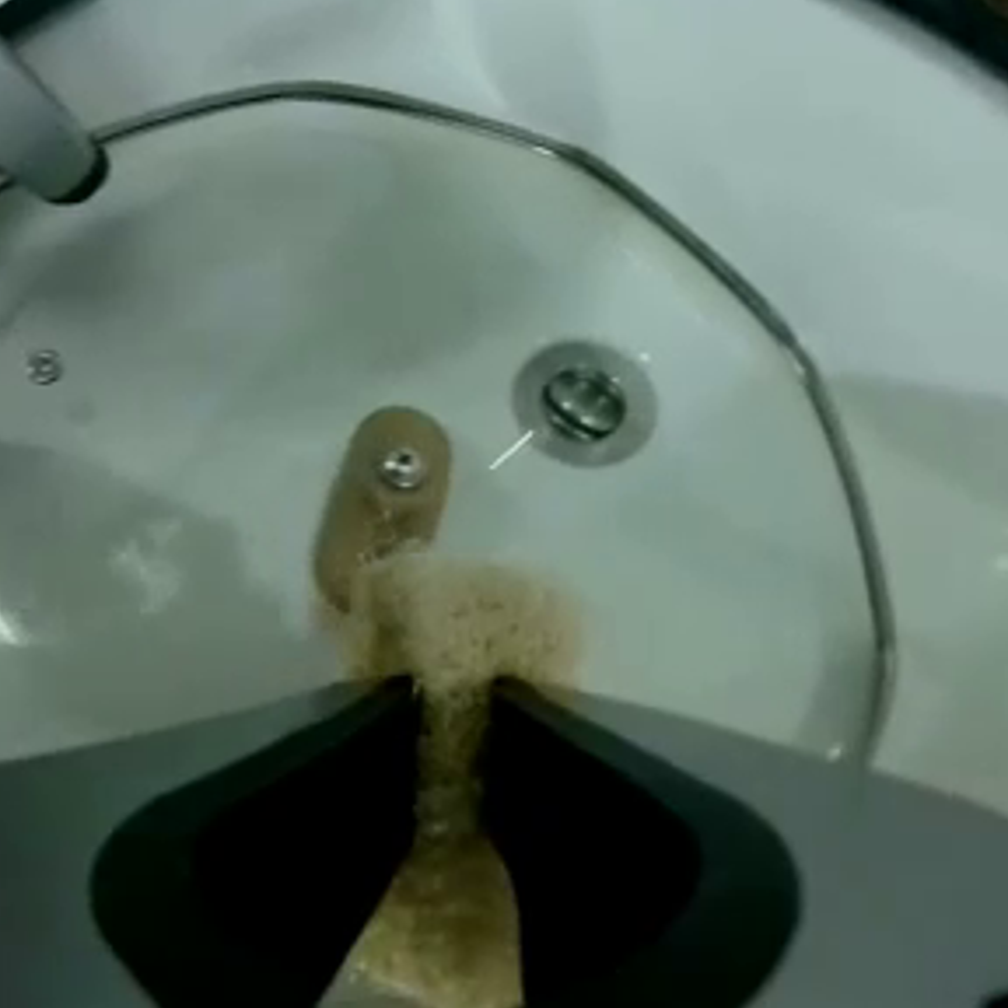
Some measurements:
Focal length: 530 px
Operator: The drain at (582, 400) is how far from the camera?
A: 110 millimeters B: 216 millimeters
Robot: B
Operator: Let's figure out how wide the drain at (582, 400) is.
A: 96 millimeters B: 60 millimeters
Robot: B
